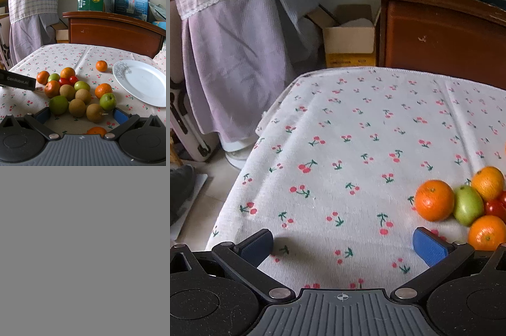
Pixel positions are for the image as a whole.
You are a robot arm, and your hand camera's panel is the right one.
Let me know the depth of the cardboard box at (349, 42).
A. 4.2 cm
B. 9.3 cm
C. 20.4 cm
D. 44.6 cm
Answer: D
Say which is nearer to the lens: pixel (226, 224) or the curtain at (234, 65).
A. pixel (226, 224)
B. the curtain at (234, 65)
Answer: A
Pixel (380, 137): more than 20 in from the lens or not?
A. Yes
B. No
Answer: B
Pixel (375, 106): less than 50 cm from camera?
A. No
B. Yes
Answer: B
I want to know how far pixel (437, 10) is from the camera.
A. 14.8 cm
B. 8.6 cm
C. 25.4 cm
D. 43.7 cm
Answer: C
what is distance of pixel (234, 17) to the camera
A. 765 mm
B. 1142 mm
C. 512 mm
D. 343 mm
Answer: D
